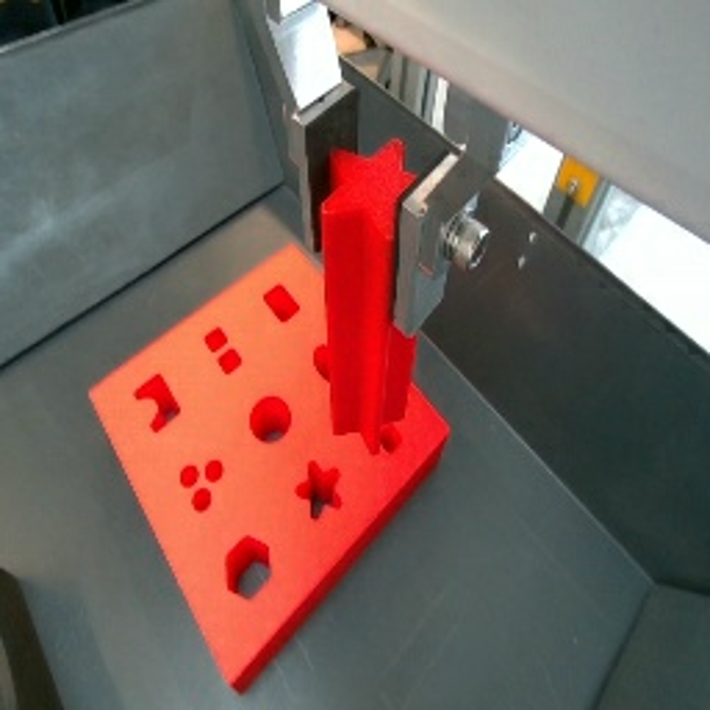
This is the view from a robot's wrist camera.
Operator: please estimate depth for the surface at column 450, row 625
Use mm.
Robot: Depth: 355 mm.
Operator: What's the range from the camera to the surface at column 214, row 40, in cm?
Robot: It's 51.6 cm away.
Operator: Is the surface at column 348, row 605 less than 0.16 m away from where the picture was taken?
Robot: No
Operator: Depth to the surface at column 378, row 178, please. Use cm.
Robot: I'd say 12.8 cm.
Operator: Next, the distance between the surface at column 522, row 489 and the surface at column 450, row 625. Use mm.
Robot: 123 mm or so.
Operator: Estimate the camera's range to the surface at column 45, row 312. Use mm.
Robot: I'd estimate 455 mm.
